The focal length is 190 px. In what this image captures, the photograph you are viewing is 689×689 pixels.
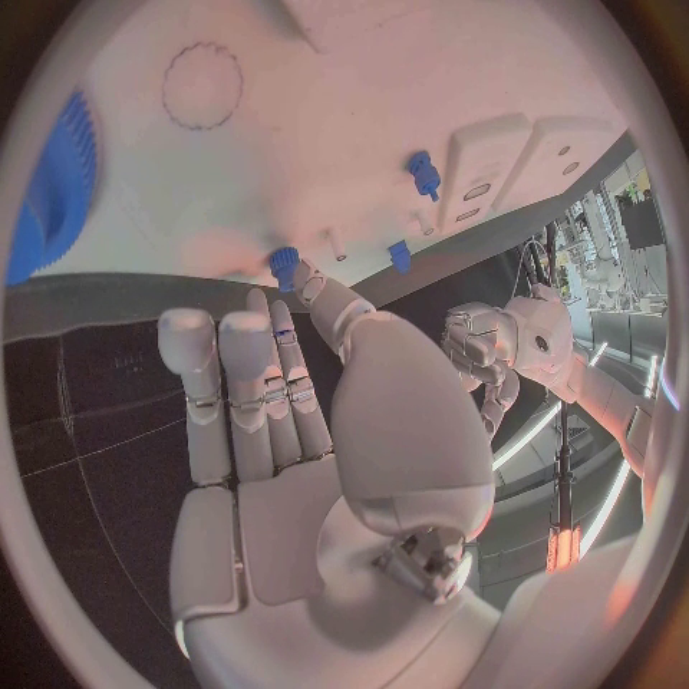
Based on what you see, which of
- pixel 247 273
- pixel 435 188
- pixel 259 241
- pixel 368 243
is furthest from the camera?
pixel 368 243

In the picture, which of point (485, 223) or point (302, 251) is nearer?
point (302, 251)

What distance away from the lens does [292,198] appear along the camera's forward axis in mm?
88

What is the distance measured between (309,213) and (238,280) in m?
0.076

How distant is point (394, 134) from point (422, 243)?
166 millimetres

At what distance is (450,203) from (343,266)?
0.119 meters

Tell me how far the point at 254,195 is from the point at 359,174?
5.4 centimetres

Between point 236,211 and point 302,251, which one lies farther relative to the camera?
point 302,251

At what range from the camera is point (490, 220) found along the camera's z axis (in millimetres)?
189

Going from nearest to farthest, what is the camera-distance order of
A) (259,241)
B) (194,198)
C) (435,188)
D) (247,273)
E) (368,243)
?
(194,198)
(435,188)
(259,241)
(247,273)
(368,243)

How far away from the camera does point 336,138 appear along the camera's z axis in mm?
63

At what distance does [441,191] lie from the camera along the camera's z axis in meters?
0.118

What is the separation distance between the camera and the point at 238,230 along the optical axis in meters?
0.091

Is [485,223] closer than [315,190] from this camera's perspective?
No

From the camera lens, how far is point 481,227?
207mm

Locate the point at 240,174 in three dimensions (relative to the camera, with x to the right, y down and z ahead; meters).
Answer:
(-0.040, -0.055, 0.061)

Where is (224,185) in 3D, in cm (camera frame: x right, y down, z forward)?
(-4.7, -5.3, 6.2)

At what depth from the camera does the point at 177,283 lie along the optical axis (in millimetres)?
104

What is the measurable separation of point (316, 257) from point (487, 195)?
0.160 m

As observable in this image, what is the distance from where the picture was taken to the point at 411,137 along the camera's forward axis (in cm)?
6.9

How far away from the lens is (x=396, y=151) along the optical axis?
7.7cm

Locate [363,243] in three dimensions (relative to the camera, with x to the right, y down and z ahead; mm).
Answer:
(24, -75, 169)

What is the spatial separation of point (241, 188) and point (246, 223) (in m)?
0.022
